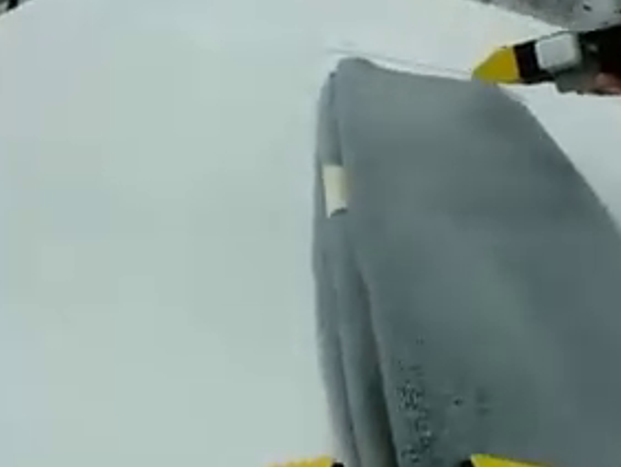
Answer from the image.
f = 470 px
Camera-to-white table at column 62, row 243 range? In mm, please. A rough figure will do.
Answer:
207
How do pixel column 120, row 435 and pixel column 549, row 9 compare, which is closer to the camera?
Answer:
pixel column 120, row 435
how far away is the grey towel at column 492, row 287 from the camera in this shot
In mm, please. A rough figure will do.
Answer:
191
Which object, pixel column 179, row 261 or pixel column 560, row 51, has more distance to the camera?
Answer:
pixel column 560, row 51
